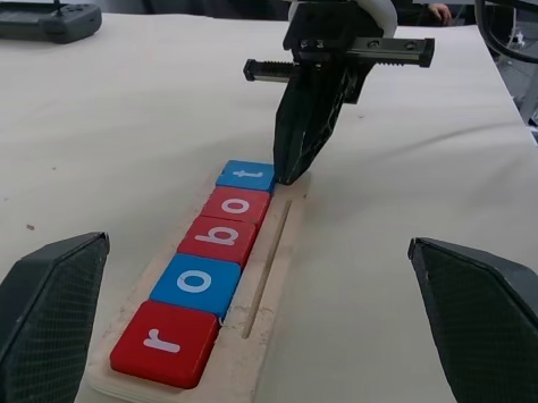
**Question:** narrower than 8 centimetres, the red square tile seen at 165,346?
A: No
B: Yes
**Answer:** B: Yes

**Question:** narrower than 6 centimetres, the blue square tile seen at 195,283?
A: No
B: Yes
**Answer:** B: Yes

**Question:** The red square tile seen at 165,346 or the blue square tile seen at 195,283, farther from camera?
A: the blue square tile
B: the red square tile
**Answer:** A: the blue square tile

